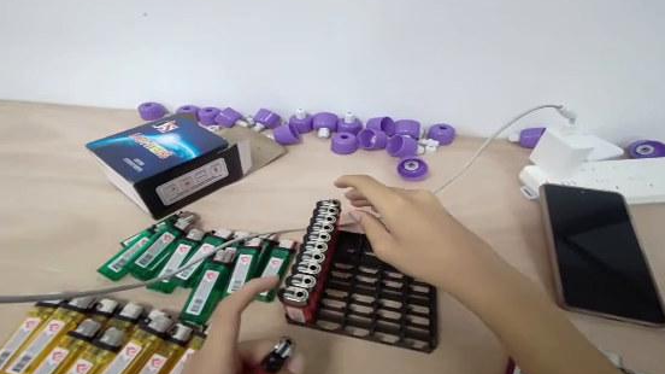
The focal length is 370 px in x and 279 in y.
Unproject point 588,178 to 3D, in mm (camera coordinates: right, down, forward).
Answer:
(301, -18, 469)

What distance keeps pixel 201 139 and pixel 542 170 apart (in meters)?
0.412

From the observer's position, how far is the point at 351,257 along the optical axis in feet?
1.276

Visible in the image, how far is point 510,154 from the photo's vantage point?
0.535 m

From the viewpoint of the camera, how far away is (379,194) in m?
0.297

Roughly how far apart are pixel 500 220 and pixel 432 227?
0.710ft

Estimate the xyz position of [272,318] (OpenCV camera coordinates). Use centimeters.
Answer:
(-5.2, 14.4, 34.0)

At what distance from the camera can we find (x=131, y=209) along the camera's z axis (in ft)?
1.458

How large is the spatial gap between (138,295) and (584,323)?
15.06 inches

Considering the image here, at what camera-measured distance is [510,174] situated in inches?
19.71

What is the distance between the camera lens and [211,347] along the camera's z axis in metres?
0.243

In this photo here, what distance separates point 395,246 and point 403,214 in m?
0.032

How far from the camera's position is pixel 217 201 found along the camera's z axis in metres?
0.449

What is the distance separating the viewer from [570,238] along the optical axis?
3.833 feet

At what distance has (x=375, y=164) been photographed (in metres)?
0.505

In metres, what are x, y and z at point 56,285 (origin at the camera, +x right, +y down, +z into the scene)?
(-0.265, 0.123, 0.361)

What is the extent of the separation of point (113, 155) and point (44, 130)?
30.6cm

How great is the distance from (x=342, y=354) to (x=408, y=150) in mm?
310
